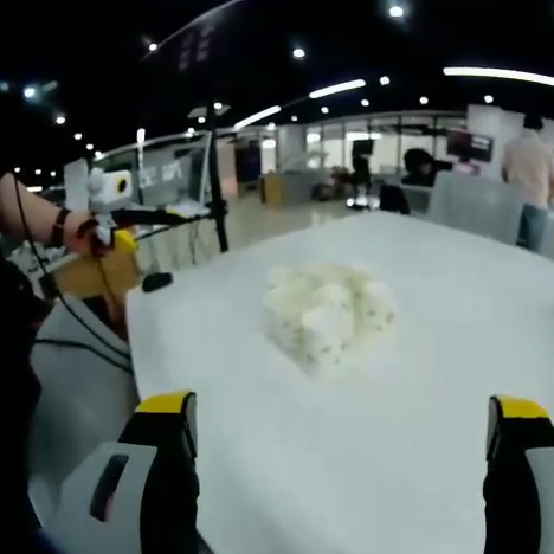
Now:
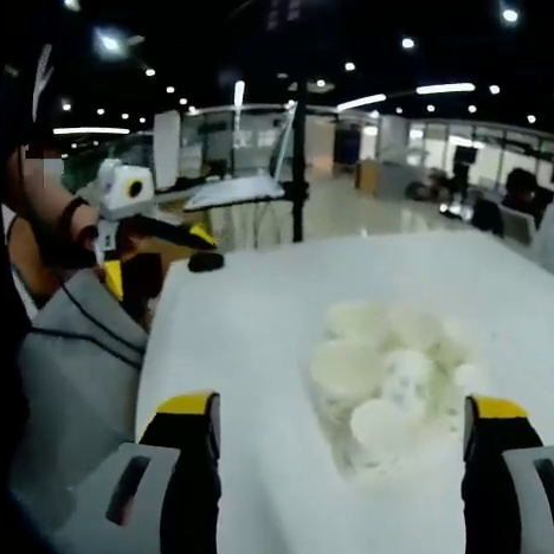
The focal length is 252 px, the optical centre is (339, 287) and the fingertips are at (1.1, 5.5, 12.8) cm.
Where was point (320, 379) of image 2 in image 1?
[273, 310]
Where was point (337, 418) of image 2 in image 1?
[294, 340]
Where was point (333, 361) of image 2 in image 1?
[280, 300]
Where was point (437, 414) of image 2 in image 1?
[362, 318]
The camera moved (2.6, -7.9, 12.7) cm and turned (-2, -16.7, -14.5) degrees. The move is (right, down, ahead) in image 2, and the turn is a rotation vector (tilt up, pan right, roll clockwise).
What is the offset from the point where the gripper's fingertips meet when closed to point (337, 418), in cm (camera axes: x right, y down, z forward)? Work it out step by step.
Same point in image 1: (294, 340)
Lens distortion: too large to triangulate
Depth ≈ 24.6 cm
Right of the camera ≈ -0.2 cm
Down from the camera ≈ 14.2 cm
From the fingertips = (right, down, depth) - fingertips = (-0.2, 14.2, 24.6) - (1.1, 5.5, 12.8) = (-1.3, 8.7, 11.8) cm
If I closed now, would that point be between the fingertips? no
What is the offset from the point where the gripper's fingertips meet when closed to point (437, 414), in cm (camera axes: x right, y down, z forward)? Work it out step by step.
Same point in image 1: (362, 318)
Lens distortion: too large to triangulate
Depth ≈ 23.9 cm
Right of the camera ≈ 10.8 cm
Down from the camera ≈ 14.2 cm
From the fingertips = (right, down, depth) - fingertips = (10.8, 14.2, 23.9) - (1.1, 5.5, 12.8) = (9.7, 8.7, 11.1) cm
If I closed now, would that point be between the fingertips? no
